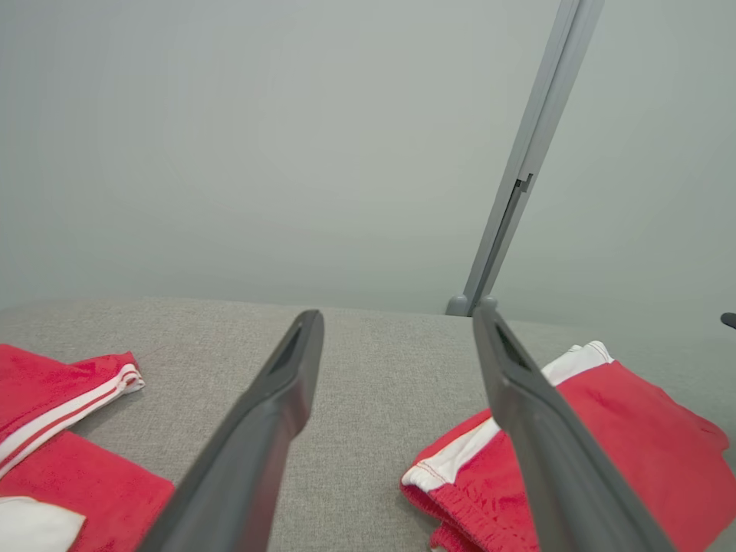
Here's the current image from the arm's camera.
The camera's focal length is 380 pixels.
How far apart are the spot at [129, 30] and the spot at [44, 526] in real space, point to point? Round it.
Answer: 0.54 m
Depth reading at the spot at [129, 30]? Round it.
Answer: 0.49 m
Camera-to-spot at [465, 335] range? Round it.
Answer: 0.44 m
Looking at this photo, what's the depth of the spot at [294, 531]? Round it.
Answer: 0.23 m
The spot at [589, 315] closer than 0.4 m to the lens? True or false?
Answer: false
